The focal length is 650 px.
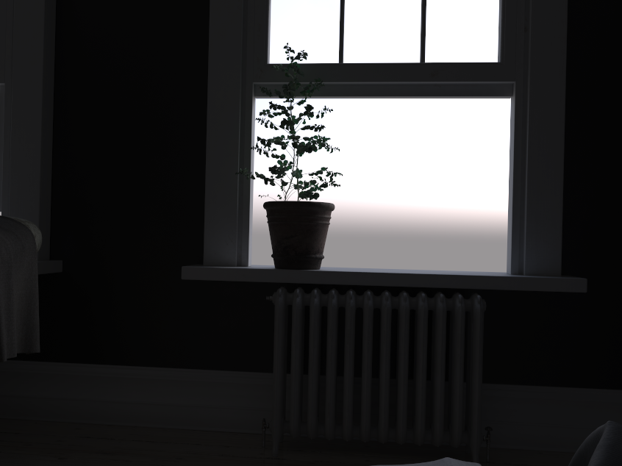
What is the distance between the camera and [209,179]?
3.47m

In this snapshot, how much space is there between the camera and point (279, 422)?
10.5ft

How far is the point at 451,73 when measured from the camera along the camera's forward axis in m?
3.41

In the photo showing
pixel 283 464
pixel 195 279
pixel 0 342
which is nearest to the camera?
pixel 0 342

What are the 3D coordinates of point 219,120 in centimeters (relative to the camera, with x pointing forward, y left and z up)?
(347, 49, 60)

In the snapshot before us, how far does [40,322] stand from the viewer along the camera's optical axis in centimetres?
368

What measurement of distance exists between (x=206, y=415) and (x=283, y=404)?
1.72ft

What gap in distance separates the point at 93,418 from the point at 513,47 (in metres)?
3.02

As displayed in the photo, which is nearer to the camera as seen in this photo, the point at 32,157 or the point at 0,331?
the point at 0,331

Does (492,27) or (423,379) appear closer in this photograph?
(423,379)

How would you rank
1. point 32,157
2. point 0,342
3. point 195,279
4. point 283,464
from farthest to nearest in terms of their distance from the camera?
point 32,157
point 195,279
point 283,464
point 0,342

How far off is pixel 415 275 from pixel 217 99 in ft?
4.56

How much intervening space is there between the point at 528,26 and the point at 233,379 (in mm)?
2423

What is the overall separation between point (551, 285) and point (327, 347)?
44.0 inches

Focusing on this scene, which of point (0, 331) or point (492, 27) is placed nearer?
point (0, 331)

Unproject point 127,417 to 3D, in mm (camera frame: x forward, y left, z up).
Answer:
(3592, 1023, -1027)

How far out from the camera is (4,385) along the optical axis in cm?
367

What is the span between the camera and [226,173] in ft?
11.4

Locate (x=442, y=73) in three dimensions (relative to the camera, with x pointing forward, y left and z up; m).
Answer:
(3.41, -0.68, 0.82)

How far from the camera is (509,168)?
3456 mm

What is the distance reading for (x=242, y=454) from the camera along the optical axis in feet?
10.4

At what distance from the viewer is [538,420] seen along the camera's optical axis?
3439 millimetres

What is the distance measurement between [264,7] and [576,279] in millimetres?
2110
